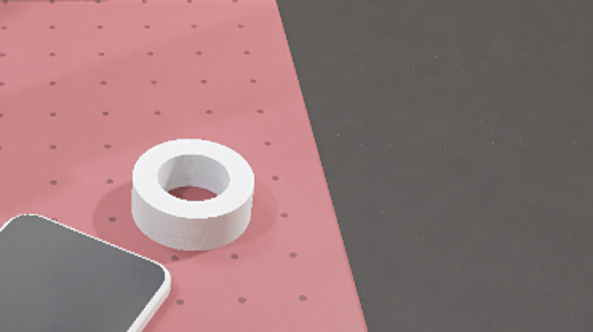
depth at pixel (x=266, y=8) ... 68.0 cm.
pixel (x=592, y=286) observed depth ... 157.6 cm.
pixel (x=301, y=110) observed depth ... 61.0 cm.
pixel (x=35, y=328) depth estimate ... 46.9 cm.
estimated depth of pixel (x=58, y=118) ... 58.4 cm.
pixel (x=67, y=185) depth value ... 54.7 cm.
